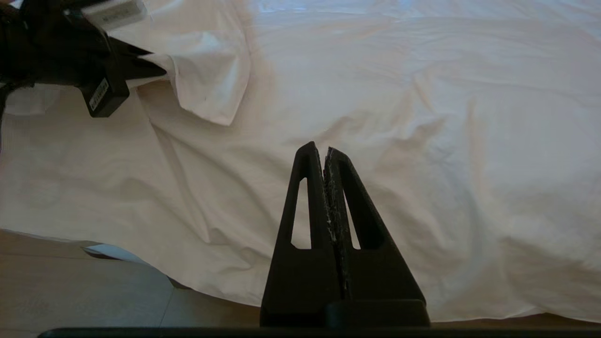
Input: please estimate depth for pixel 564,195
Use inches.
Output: 12.7 inches
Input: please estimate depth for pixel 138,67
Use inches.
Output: 12.5 inches
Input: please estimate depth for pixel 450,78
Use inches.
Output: 16.1 inches
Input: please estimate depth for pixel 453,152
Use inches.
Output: 14.0 inches
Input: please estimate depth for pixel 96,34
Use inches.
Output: 10.8 inches
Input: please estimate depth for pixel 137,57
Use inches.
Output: 12.6 inches
